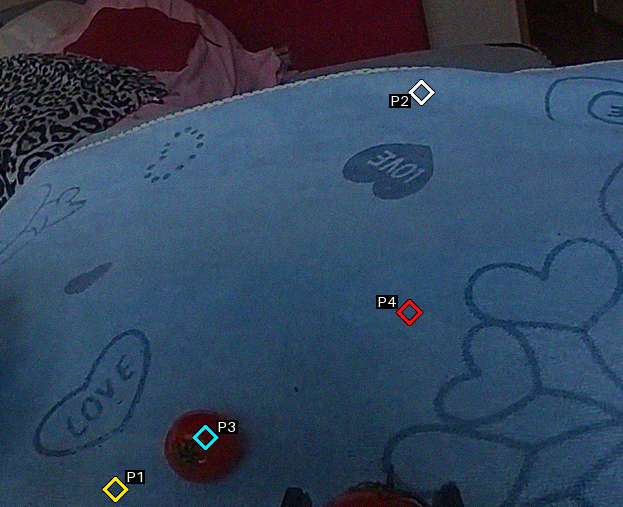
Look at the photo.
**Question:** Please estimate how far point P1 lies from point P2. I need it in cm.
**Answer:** 38.5 cm

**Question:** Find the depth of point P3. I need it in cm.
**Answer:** 19.8 cm

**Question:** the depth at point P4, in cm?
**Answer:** 25.5 cm

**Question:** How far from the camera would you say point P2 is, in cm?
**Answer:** 46.6 cm

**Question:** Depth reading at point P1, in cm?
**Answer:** 21.1 cm

